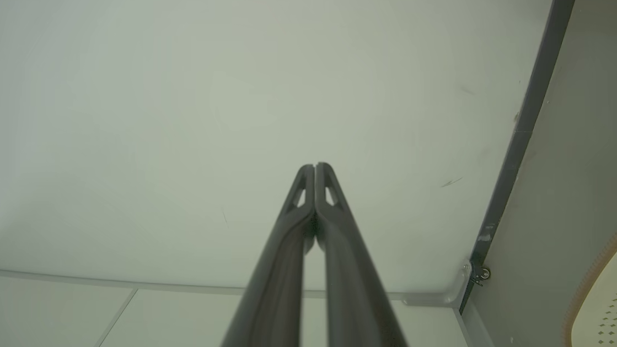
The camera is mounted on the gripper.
how far is the point at x=367, y=175 from the point at x=73, y=161 in real life
Measure in centimetres. Tell me briefly.
Roughly 87.9 centimeters in a straight line.

what depth is the point at x=115, y=226 at
Measure in centimetres. Tell me briefly.
Depth: 91.5 centimeters.

depth of the point at x=425, y=251
Measure in centimetres. Tell me briefly.
About 93.1 centimeters.

Does the point at x=73, y=161 or the point at x=60, y=3 sit farther from the camera? Tell me briefly.
The point at x=73, y=161 is more distant.

Please tell me the depth of the point at x=380, y=33 as seen from the camera. Measure in centimetres. Tell me briefly.
Looks like 59.7 centimeters.

How far off is the point at x=486, y=146 from whoever took this picture (centimetres)? Tell me briefly.
Depth: 72.7 centimeters.

Tell me how far into the scene the point at x=367, y=175 sits, measured from the camera. Measure in centimetres. Tell me briefly.
The camera is 79.0 centimeters from the point at x=367, y=175.

need distance the point at x=425, y=251 to the point at x=115, y=226
Measure in centimetres. Tell me briefly.
Best guess: 106.1 centimeters.

